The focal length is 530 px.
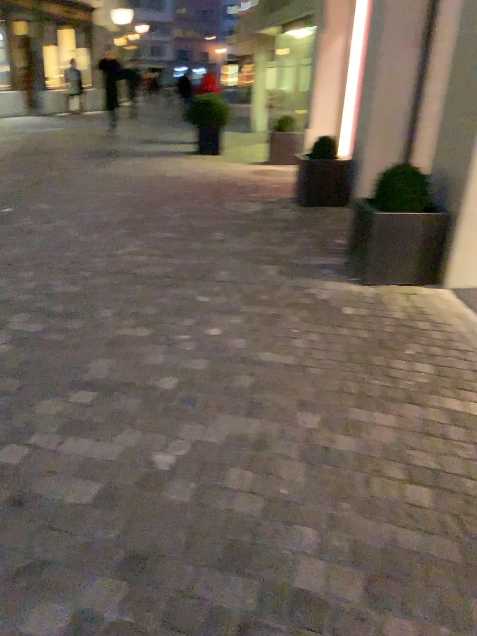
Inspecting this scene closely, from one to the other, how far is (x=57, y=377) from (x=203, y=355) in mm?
687

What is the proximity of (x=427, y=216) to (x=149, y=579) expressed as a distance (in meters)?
2.93

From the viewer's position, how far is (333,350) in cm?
272

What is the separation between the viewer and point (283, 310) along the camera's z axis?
10.4 feet

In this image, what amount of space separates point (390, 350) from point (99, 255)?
2.30 meters

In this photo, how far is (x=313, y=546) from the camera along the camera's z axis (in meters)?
1.55

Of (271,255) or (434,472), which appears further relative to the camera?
(271,255)

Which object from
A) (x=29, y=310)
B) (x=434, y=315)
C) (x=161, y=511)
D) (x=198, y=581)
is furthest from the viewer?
(x=434, y=315)

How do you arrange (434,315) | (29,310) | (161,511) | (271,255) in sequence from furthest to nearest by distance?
(271,255)
(434,315)
(29,310)
(161,511)

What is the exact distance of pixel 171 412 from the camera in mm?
2131

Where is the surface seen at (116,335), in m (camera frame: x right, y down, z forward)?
(-0.63, 0.13, 2.75)

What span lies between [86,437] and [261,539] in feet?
2.53

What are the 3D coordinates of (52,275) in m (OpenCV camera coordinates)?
(-1.25, -0.24, 3.55)

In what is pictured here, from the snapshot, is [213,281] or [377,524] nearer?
[377,524]

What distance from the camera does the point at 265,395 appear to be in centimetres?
229

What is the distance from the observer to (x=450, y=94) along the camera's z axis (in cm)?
339

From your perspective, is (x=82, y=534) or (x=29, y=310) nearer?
(x=82, y=534)

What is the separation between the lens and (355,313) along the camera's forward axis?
319 centimetres

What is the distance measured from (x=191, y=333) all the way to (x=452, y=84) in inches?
90.4

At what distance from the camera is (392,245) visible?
3.62 m

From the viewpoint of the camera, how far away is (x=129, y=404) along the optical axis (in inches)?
85.2

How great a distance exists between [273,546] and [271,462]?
38 cm

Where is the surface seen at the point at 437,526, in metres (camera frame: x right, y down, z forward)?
(0.63, 0.68, 1.67)
